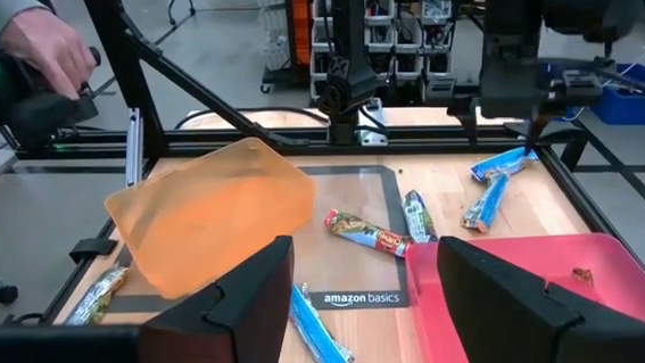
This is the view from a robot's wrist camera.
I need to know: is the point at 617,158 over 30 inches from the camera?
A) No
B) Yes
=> B)
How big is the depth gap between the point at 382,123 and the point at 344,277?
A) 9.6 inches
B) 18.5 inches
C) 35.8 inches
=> A)
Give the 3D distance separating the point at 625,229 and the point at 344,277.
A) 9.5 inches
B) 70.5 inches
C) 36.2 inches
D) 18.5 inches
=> B)
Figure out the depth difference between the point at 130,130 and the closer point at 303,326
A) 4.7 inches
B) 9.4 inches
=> B)
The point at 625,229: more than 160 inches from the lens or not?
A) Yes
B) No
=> B)
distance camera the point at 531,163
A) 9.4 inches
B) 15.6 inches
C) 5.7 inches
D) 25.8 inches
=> D)
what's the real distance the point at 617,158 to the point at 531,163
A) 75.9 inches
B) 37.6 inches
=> A)
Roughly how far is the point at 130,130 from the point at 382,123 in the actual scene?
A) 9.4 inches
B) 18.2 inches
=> B)
